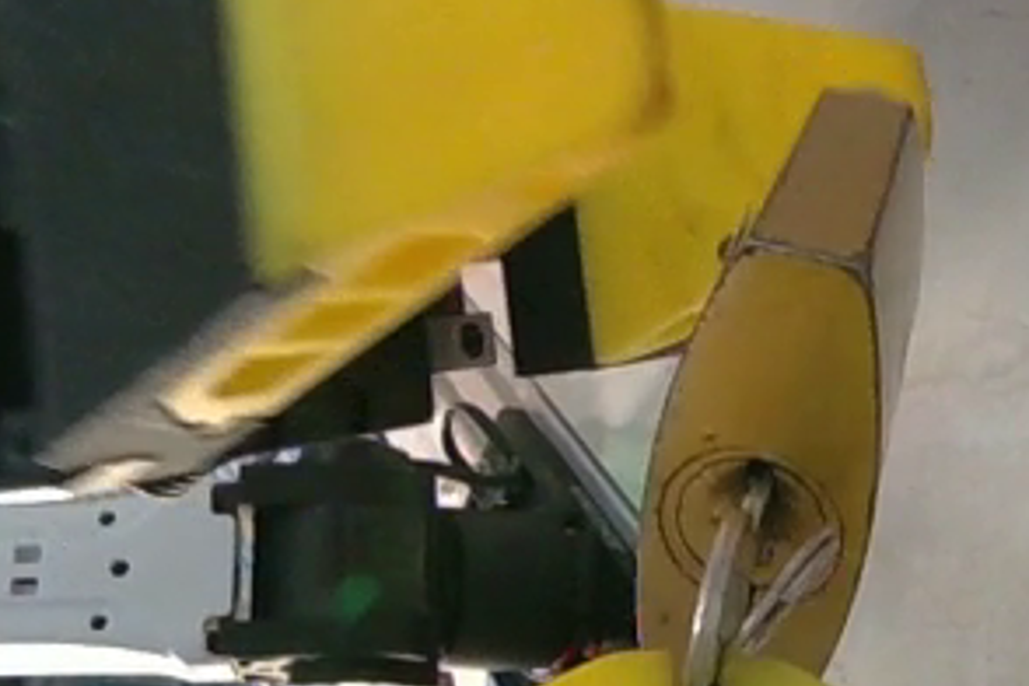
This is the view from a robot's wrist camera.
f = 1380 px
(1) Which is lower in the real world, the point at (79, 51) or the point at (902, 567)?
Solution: The point at (902, 567) is lower.
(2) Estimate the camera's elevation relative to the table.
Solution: It's 0.304 m up.
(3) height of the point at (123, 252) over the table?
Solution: It's 0.276 m up.
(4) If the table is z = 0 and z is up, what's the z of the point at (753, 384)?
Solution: It's 0.243 m up.
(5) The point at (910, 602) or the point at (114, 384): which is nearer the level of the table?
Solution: It's the point at (910, 602).
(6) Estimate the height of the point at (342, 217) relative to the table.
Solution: It's 0.264 m up.
